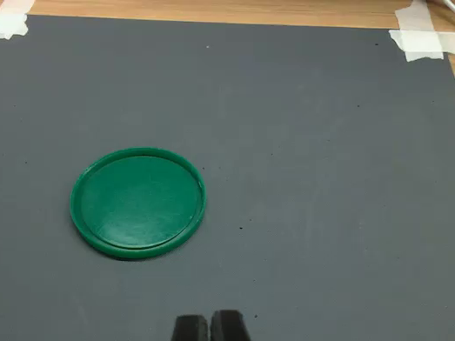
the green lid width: 8.5 centimetres
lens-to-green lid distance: 33.4 centimetres
